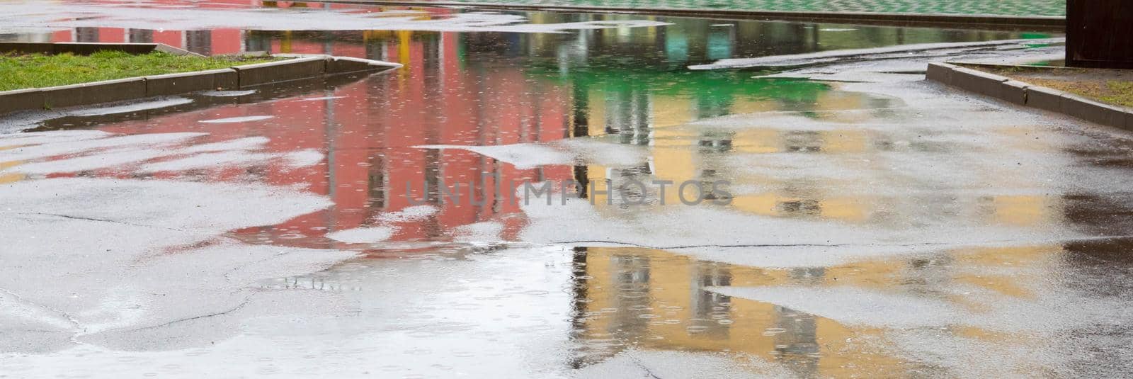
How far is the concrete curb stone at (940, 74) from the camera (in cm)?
1803.1
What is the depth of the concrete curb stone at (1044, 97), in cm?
1521.1
